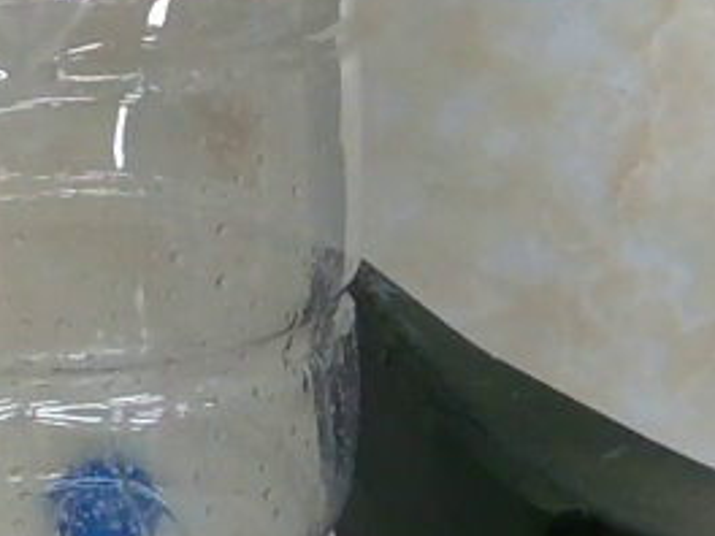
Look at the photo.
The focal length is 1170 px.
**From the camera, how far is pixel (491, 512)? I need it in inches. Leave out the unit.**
3.8

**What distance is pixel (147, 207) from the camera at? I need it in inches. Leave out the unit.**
3.7

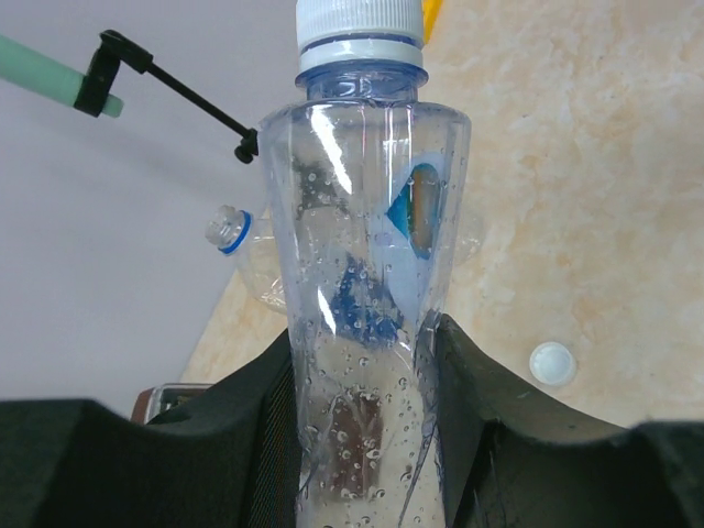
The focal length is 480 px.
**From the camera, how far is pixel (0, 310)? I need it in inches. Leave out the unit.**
22.6

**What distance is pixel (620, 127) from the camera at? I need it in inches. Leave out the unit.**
15.4

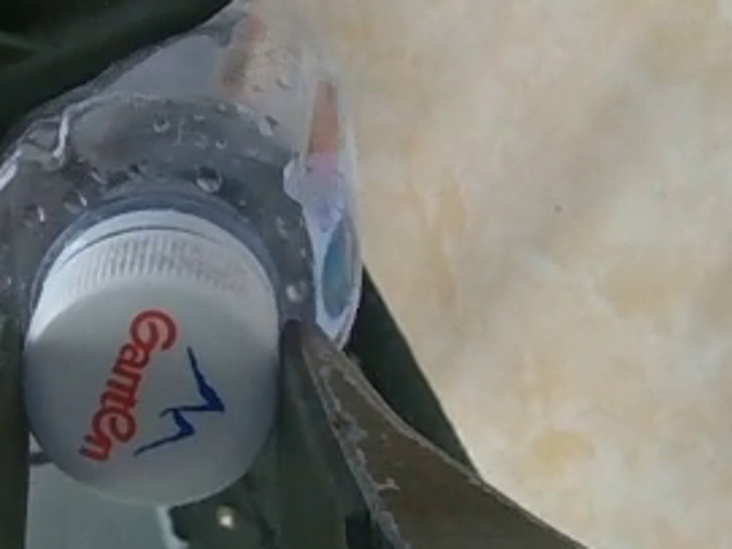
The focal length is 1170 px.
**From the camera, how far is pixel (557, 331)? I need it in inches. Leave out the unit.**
14.7

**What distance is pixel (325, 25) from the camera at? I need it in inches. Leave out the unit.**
20.1

